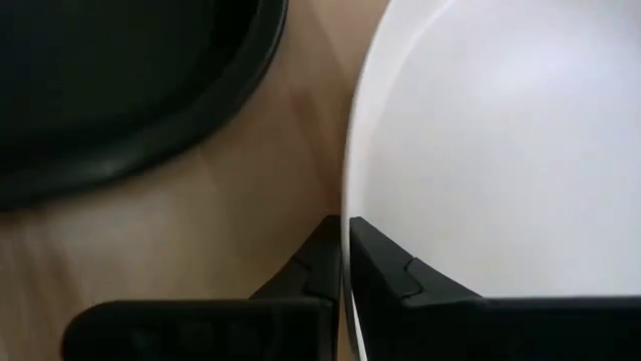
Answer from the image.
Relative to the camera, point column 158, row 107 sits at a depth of 10.6 centimetres.
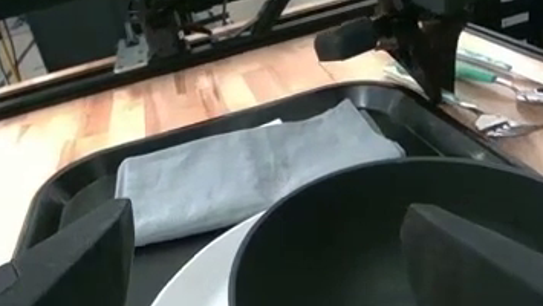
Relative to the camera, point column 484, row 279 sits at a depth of 8.1 centimetres.
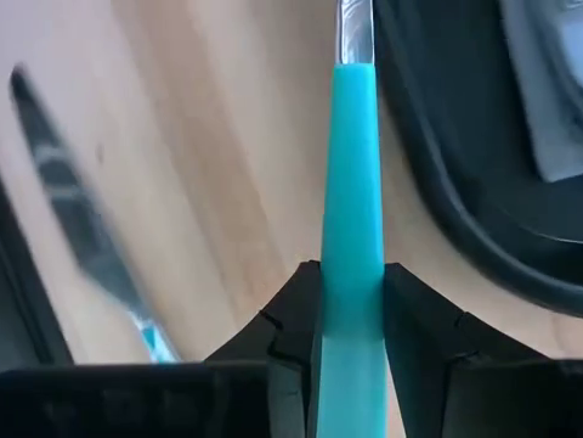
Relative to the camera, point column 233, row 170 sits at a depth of 15.9 centimetres.
